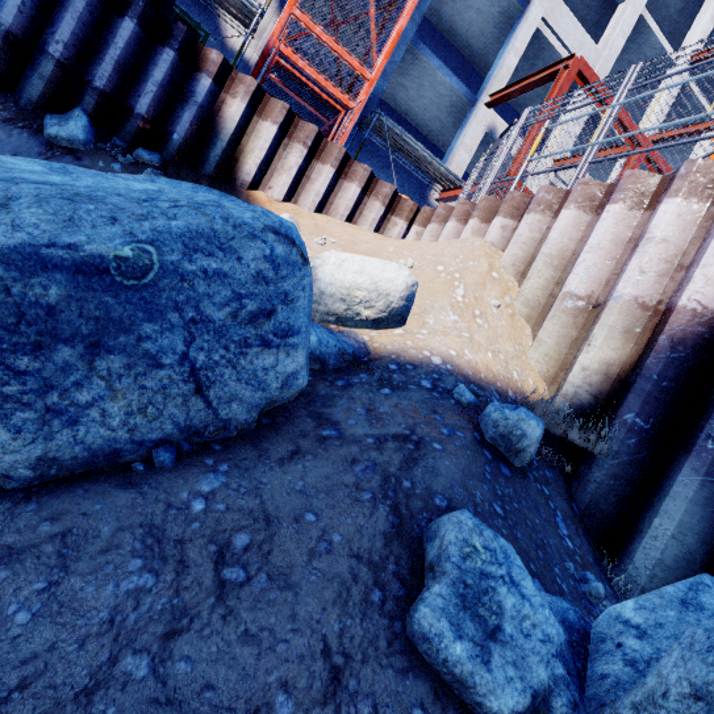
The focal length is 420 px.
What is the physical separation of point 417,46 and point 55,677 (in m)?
18.0

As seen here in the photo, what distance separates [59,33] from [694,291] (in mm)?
6919

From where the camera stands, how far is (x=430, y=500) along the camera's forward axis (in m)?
1.73

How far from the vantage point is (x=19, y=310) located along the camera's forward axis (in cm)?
119

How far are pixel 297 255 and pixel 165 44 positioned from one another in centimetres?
536

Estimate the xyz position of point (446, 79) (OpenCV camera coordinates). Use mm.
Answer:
(3238, -10109, 15228)

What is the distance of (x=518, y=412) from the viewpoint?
2.43 m

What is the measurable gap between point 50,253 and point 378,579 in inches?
55.7

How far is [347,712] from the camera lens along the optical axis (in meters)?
1.08

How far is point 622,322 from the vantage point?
11.0 ft

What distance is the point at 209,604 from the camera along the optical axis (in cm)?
119

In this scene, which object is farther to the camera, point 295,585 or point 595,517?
point 595,517

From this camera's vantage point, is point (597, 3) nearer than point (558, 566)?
No

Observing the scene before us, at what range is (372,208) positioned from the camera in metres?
6.79

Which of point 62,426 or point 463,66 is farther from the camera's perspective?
point 463,66

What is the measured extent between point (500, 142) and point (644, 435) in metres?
7.50

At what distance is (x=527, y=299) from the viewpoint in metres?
4.26

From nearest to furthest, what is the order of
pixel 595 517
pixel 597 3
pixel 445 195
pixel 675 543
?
1. pixel 675 543
2. pixel 595 517
3. pixel 445 195
4. pixel 597 3

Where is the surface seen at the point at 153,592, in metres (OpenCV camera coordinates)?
(-0.57, 0.66, 1.17)

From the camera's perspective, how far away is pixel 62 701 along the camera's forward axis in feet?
3.07

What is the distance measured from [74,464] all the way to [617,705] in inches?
66.5

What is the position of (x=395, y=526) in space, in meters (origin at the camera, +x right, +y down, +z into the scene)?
(0.14, 0.63, 1.58)

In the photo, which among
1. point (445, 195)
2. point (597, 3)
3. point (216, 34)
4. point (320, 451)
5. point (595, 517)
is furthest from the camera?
point (597, 3)
